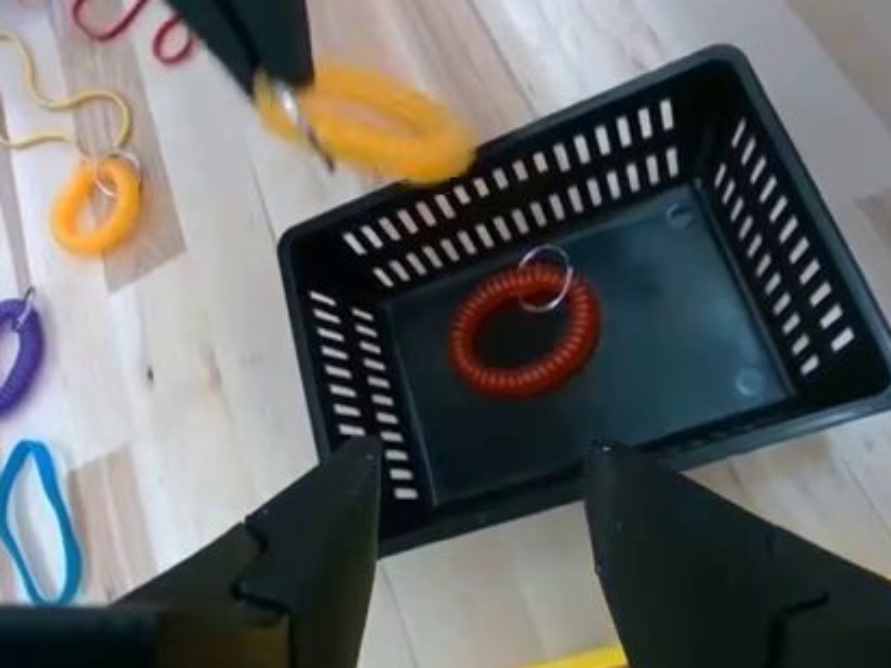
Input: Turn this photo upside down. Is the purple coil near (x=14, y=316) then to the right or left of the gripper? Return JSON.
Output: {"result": "right"}
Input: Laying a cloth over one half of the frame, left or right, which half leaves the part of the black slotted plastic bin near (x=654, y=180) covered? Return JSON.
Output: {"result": "right"}
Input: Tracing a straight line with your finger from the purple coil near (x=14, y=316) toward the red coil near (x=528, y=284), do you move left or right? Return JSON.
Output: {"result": "right"}
